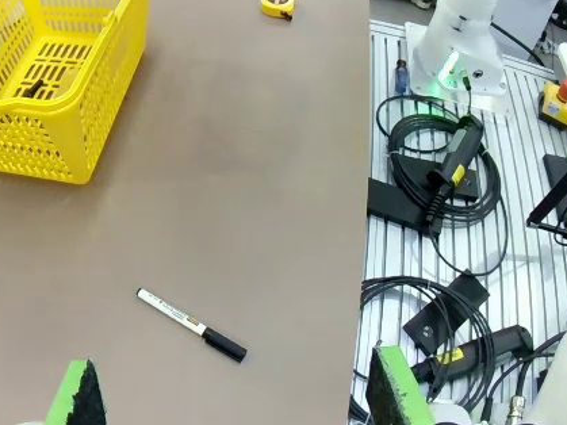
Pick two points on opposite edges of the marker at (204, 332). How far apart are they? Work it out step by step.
True size ≈ 13.7 cm
Opposite edges: (137, 291), (243, 356)
Apparent size = √((243 - 137)² + (356 - 291)²) = 124 px
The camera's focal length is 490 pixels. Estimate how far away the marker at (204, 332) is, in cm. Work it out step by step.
Depth = focal length × true size / apparent size = 490 × 13.7 / 124 = 54.1 cm
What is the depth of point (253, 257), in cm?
56.2
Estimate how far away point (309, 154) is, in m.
0.640
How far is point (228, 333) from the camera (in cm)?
51.6
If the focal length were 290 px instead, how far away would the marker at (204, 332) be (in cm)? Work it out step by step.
Depth = focal length × true size / apparent size = 290 × 13.7 / 124 = 32.0 cm
